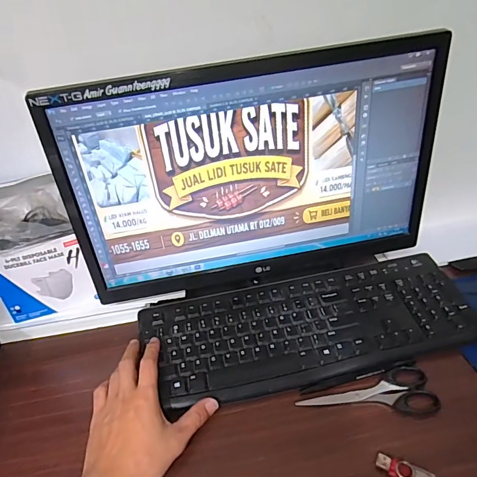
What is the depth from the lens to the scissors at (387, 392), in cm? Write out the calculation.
Edges: (296, 402), (435, 413)
Real size parallel to the image plane ≈ 16.3 cm
Size in pixels = √((435 − 296)² + (413 − 402)²) = 139 px
Focal length ≈ 390 px
Depth = focal length × real size / size in pixels = 390 × 16.3 / 139 = 45.7 cm
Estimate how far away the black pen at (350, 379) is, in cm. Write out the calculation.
Edges: (299, 391), (415, 362)
Real size parallel to the image plane ≈ 14.4 cm
Size in pixels = √((415 − 299)² + (391 − 362)²) = 120 px
Depth = focal length × real size / size in pixels = 390 × 14.4 / 120 = 46.8 cm
